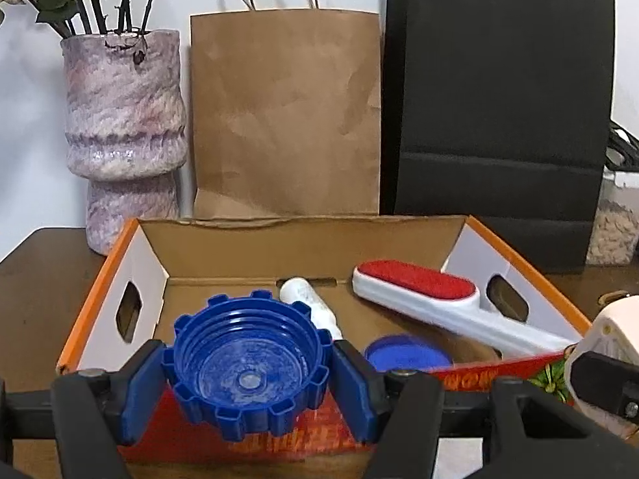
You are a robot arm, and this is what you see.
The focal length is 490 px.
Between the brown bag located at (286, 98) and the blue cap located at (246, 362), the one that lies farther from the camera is the brown bag.
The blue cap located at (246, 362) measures 4.8 cm across.
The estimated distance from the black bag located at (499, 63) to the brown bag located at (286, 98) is 22.6 cm.
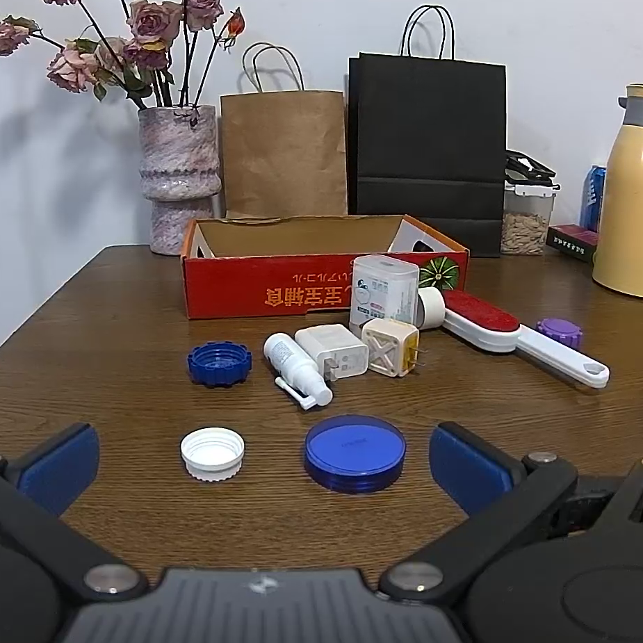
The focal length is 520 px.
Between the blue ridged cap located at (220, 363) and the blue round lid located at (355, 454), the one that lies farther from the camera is the blue ridged cap.
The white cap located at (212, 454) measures 3.9 cm across.
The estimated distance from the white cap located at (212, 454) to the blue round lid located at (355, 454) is 9.1 cm.
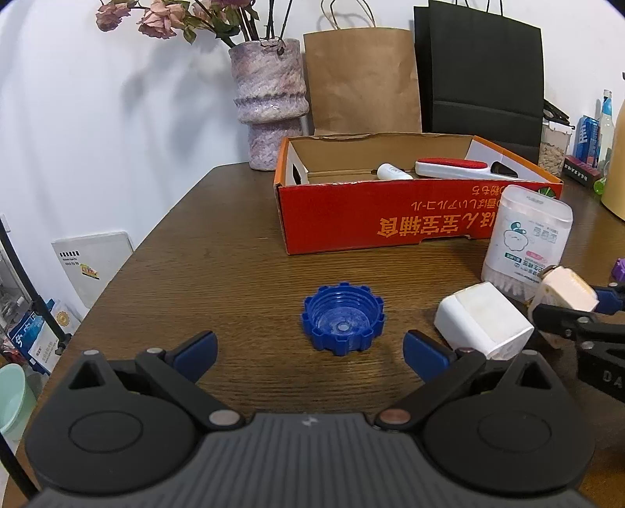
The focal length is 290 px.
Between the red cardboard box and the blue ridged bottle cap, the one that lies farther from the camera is the red cardboard box.
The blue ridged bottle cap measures 5.2 cm across.
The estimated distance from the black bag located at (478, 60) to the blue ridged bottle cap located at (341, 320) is 51.0 cm.
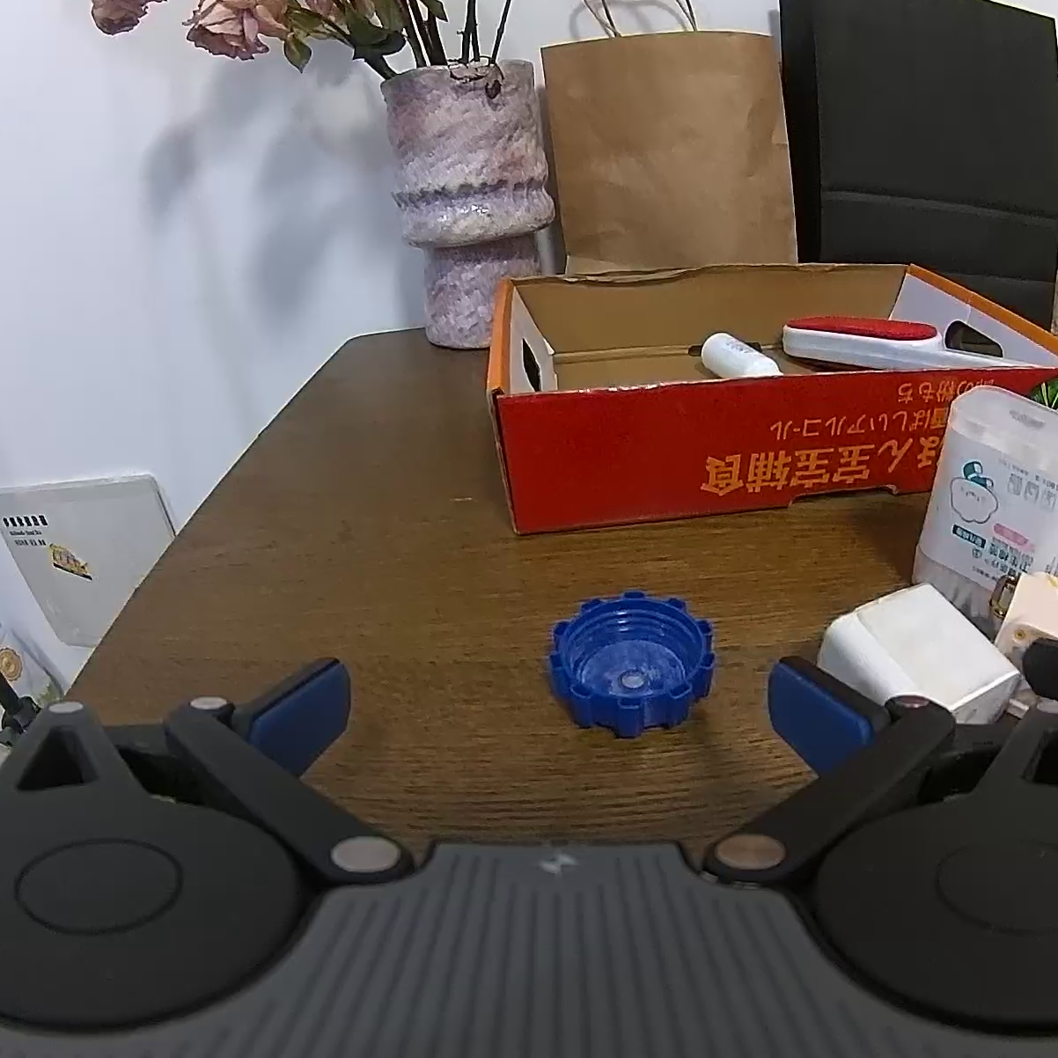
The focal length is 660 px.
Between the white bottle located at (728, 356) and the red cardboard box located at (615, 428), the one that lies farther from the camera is the white bottle.
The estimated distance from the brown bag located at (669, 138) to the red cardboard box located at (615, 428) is 35.3 cm.
